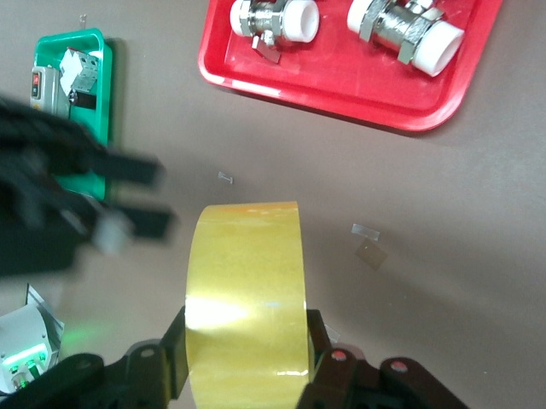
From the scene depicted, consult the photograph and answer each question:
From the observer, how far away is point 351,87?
363 mm

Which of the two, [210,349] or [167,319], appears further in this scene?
[167,319]

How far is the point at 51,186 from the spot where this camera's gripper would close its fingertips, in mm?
135

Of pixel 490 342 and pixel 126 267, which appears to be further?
pixel 126 267

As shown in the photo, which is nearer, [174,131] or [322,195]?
[322,195]

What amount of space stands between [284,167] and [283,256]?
0.886ft

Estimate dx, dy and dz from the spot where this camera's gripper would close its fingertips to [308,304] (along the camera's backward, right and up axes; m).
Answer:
(-0.245, 0.052, -0.063)

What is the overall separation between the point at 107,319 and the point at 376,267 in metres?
0.560

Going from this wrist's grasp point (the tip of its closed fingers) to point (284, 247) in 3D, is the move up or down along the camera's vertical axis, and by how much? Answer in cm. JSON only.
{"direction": "up", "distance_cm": 4.0}

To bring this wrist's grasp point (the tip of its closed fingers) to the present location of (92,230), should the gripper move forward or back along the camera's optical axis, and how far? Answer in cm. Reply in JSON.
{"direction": "forward", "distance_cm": 2.6}

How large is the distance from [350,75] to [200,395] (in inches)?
13.22

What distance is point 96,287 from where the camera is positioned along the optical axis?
673mm

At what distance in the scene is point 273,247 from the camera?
0.161m

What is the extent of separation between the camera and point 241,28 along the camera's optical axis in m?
0.391

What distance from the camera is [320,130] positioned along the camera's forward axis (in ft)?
1.273

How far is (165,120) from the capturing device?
0.534 m

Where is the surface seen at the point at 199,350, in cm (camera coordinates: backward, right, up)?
(-14.7, -3.4, -6.5)

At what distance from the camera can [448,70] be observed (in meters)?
0.306

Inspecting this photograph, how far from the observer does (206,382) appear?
0.147m

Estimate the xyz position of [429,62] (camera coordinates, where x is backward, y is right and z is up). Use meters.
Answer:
(-0.286, 0.135, 0.125)

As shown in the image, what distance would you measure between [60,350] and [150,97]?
0.643 meters

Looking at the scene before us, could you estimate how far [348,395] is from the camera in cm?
8.9

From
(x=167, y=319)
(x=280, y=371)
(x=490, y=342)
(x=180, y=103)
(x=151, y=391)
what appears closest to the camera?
(x=151, y=391)

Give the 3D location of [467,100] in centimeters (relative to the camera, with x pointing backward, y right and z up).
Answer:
(-30.6, 18.0, 9.8)

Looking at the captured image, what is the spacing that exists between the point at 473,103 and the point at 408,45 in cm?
8.3

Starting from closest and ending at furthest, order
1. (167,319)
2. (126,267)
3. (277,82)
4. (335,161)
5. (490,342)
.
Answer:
(490,342)
(335,161)
(277,82)
(167,319)
(126,267)

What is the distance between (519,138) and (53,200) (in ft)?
1.169
